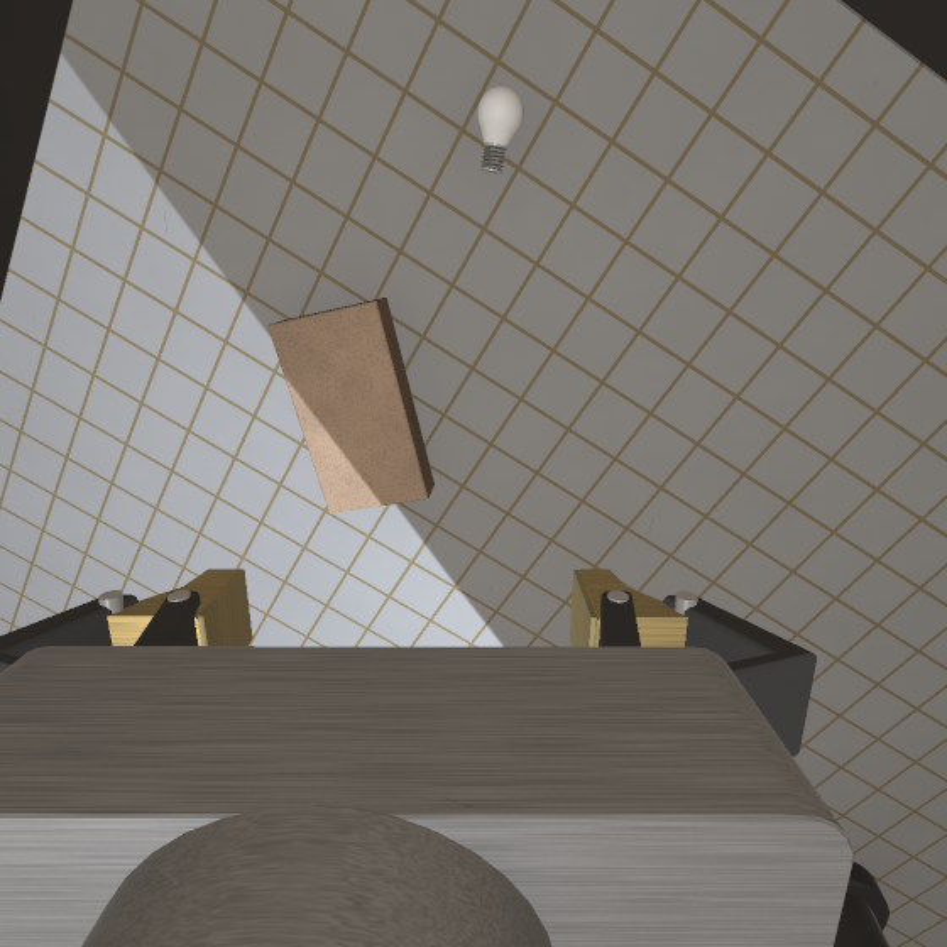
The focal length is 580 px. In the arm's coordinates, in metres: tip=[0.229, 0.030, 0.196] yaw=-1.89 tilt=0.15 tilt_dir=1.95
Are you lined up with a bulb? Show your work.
Bulb: at (499, 124)
Spot straight below the gripper: (490, 394)
Error right in the image ≈ 0.004 m
Error up in the image ≈ 0.139 m
Image right, in the arm's axes = (cos(yaw), sin(yaw)) = (cos(-1.89), sin(-1.89)) = (-0.314, -0.949)
Image up, in the arm's axes = (-sin(yaw), cos(yaw)) = (0.949, -0.314)
Move = error right * image right + error up * image up = 0.004 * (-0.314, -0.949) + 0.139 * (0.949, -0.314) = (0.131, -0.047) m
Goal = tip + move = (0.229, 0.030) + (0.131, -0.047) = (0.360, -0.017) m
Distance to move = sqrt(0.131^2 + (-0.047)^2) = 0.139 m
Lined up (within 0.02 m)? 0.139 >= 0.02, so no
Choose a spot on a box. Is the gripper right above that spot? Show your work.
Box: at (354, 406)
Spot straight below the gripper: (490, 394)
Error right in the image ≈ -0.079 m
Error up in the image ≈ -0.004 m
Image right, in the arm's axes = (cos(yaw), sin(yaw)) = (cos(-1.89), sin(-1.89)) = (-0.314, -0.949)
Image up, in the arm's axes = (-sin(yaw), cos(yaw)) = (0.949, -0.314)
Move = error right * image right + error up * image up = -0.079 * (-0.314, -0.949) + (-0.004) * (0.949, -0.314) = (0.021, 0.076) m
Goal = tip + move = (0.229, 0.030) + (0.021, 0.076) = (0.250, 0.106) m
Distance to move = sqrt(0.021^2 + 0.076^2) = 0.079 m
Lined up (within 0.02 m)? 0.079 >= 0.02, so no
